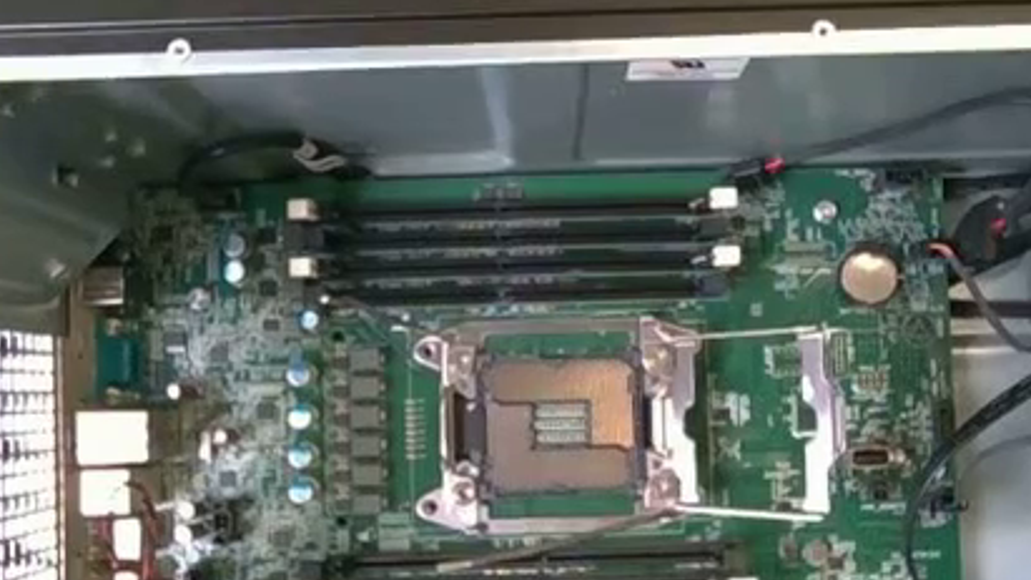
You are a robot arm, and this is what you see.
How wide should I open the fingers to get around the square silver processor chip at x=568, y=438?

8.6 centimetres

Camera-to-square silver processor chip at x=568, y=438 range?

35.7 centimetres

